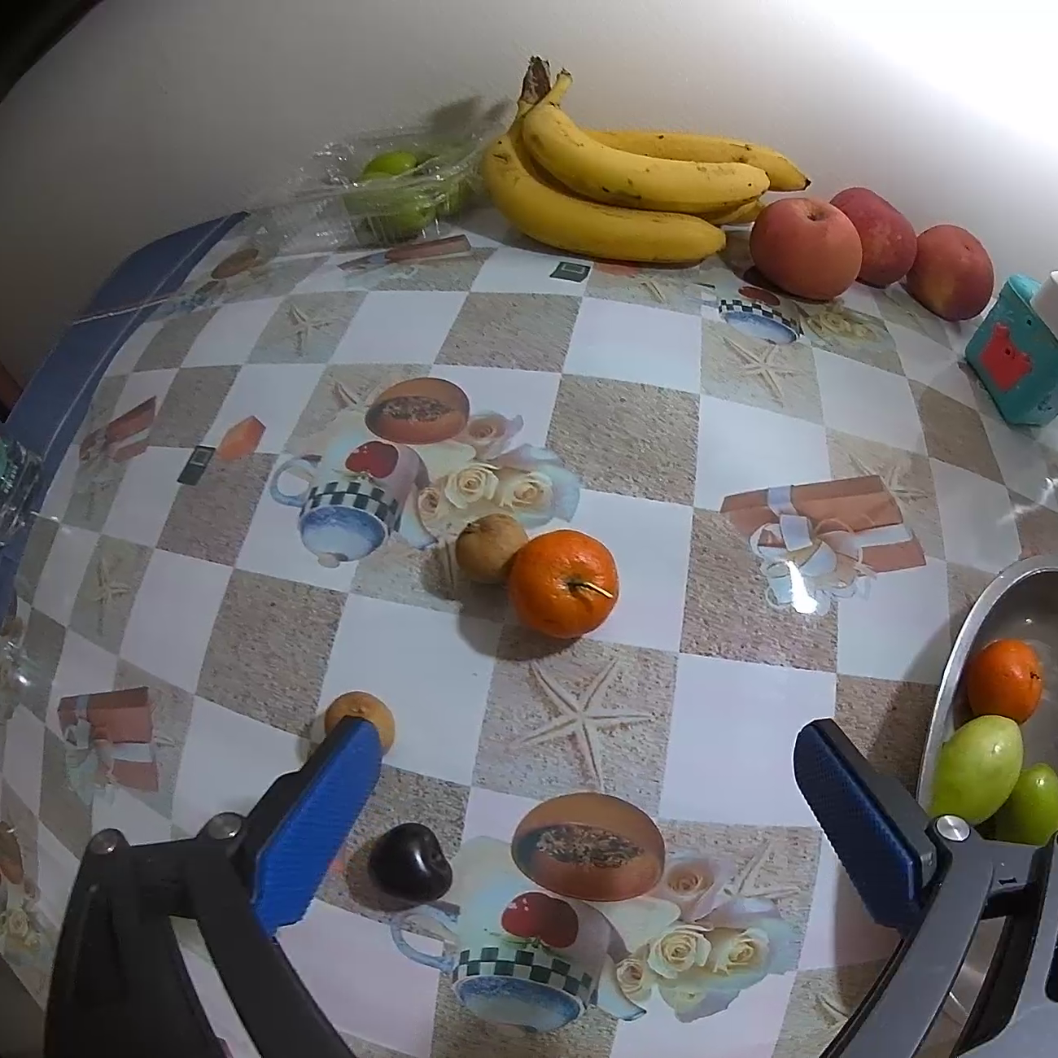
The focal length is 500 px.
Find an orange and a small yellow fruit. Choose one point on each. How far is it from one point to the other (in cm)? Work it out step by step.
Orange: pixel (563, 582), depth ≈ 16.2 cm
Small yellow fruit: pixel (491, 541), depth ≈ 17.5 cm
Offset in the image plane ≈ 3.0 cm
Depth offset = 17.5 − 16.2 = 1.3 cm
Distance = √(offset in the image plane² + depth offset²) = √(3.0² + 1.3²) = 3.3 cm
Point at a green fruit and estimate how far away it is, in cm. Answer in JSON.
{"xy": [979, 766], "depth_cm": 13.5}
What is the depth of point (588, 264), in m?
0.27
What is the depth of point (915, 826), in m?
0.07
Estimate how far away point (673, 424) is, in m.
0.22
